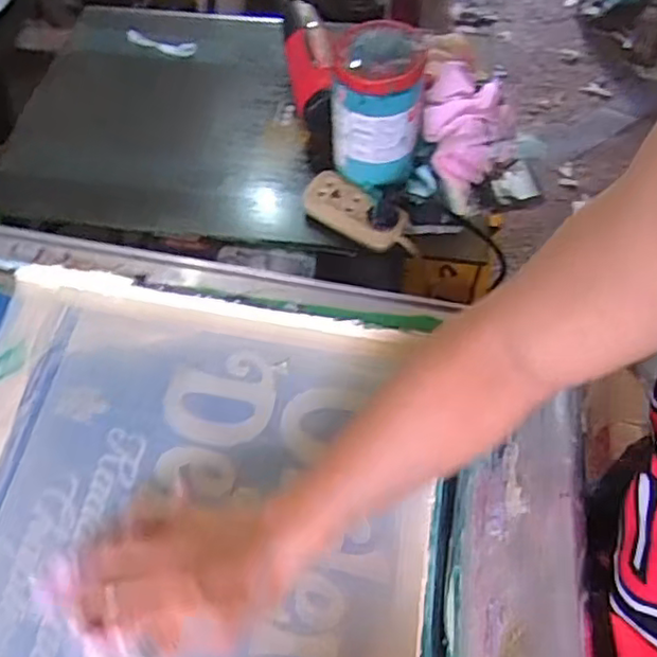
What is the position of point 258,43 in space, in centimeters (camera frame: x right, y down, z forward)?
(-10.2, -41.2, 92.7)

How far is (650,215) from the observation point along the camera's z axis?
30.2cm

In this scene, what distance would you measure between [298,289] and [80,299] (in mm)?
218

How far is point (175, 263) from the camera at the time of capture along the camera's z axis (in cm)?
65.6

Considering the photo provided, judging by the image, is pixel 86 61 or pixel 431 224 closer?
pixel 431 224

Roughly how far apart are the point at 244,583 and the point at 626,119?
2.190 metres

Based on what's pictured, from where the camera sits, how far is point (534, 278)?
1.300 ft

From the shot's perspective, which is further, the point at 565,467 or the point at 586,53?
the point at 586,53

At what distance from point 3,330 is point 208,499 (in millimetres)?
262

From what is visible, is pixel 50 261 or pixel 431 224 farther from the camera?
pixel 431 224

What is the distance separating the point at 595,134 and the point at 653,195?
2.065 meters

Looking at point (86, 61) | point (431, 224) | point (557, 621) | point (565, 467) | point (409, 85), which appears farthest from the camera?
point (86, 61)

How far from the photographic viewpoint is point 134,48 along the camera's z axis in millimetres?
924

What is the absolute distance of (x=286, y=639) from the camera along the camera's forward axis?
1.719ft

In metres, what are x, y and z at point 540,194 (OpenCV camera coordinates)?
(0.240, -0.152, 0.741)

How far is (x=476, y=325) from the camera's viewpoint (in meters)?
0.431

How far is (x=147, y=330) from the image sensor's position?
2.116 feet

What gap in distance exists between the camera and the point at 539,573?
49.9cm

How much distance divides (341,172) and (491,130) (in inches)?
7.09

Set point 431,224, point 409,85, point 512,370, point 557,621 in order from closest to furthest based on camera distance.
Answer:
point 512,370
point 557,621
point 409,85
point 431,224

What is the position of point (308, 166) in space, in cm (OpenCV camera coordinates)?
(-2.4, -19.8, 79.6)

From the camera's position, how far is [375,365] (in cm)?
64.1

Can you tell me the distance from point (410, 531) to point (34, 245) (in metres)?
0.447
